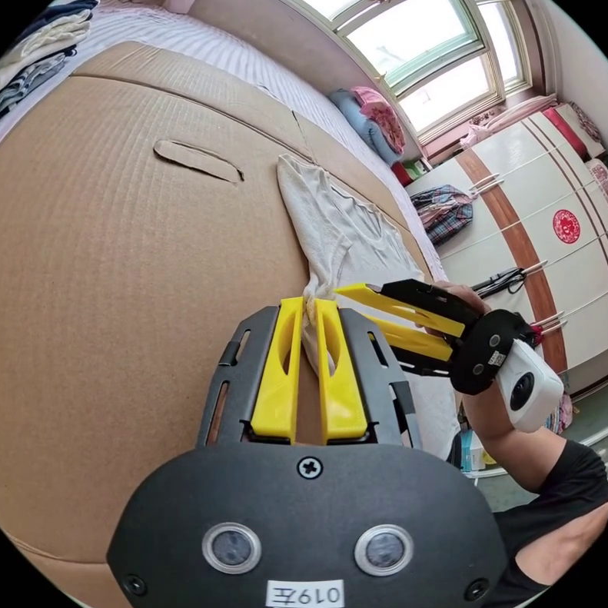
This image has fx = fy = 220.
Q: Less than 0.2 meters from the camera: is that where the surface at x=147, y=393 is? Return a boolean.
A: true
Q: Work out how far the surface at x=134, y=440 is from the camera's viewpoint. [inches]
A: about 4.0 inches
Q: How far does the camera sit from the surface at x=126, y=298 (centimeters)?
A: about 13.2 centimeters
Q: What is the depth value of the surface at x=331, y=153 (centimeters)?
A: about 61.6 centimeters
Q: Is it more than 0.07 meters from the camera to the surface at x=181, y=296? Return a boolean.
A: true
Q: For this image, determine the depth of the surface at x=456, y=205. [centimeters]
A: about 196.7 centimeters
